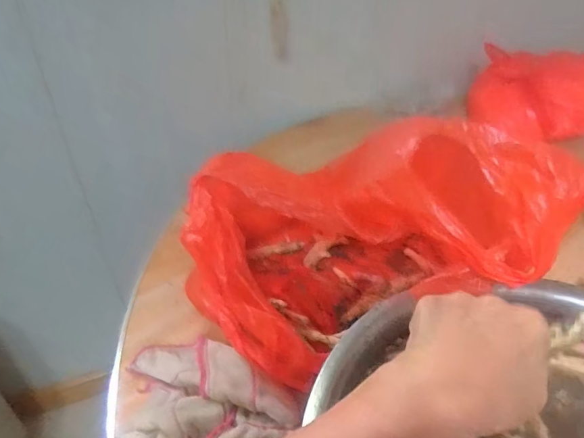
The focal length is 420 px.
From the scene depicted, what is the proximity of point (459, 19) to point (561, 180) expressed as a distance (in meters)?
0.865

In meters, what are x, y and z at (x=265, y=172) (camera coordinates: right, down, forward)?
(-0.030, -0.052, 0.476)

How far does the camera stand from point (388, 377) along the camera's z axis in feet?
0.794

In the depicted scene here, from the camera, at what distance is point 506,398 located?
22.4 cm

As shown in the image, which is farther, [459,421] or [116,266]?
[116,266]

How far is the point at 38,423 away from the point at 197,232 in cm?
112.9

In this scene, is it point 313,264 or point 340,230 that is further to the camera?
point 313,264

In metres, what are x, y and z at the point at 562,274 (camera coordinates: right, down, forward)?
(0.366, 0.076, 0.569)

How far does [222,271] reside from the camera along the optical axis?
394 millimetres

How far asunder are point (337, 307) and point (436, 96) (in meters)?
0.770

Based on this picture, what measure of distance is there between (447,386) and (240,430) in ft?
0.754

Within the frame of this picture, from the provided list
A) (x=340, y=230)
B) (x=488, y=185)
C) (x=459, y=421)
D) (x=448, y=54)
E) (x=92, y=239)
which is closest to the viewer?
(x=459, y=421)

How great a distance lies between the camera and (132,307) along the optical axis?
20.12 inches

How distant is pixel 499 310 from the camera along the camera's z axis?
265 mm

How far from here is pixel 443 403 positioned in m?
0.219

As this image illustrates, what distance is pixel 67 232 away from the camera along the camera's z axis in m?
1.113

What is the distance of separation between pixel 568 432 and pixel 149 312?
0.430m

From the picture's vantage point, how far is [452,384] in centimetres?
22.4

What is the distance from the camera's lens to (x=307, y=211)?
0.473m

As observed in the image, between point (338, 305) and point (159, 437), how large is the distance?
249mm

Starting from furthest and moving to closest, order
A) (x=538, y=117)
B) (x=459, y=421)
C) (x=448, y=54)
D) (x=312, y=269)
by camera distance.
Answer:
(x=448, y=54), (x=538, y=117), (x=312, y=269), (x=459, y=421)

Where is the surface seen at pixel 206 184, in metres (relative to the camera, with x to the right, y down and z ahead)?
(-0.086, -0.034, 0.421)

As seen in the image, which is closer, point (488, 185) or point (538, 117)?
point (488, 185)
